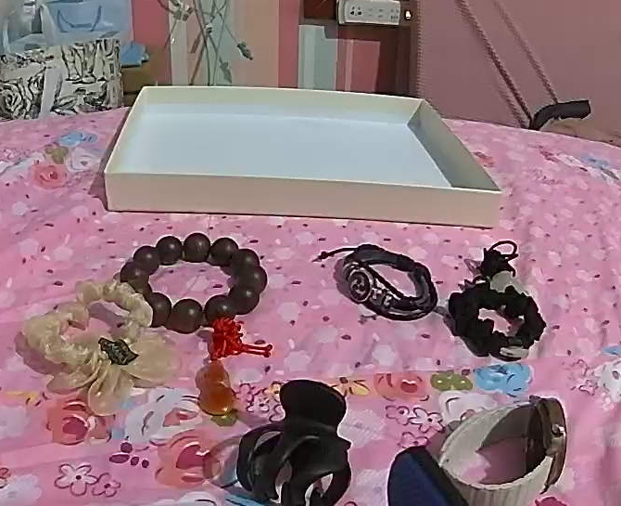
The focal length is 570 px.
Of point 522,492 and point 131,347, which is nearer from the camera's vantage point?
point 522,492

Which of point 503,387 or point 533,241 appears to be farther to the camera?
point 533,241

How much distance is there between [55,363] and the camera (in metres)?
0.284

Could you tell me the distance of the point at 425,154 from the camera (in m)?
0.606

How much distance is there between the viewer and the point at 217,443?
0.859ft

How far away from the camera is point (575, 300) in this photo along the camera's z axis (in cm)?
41.1

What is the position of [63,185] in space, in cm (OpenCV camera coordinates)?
(-21.3, -6.2, 46.8)

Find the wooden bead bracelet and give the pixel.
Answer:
[191, 282]

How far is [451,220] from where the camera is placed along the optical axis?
47.8 centimetres

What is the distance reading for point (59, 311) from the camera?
0.309 meters

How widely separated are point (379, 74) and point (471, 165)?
2.878 feet

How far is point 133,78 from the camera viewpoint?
97.1 cm

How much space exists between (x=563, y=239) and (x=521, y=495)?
310mm

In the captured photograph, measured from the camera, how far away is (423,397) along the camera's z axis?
0.304 m

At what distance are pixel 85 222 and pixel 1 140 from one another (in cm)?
22.0

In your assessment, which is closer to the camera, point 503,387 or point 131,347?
point 131,347

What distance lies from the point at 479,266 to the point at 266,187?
0.575 feet

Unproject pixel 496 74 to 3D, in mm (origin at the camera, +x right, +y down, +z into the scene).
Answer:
(442, -399, 1225)
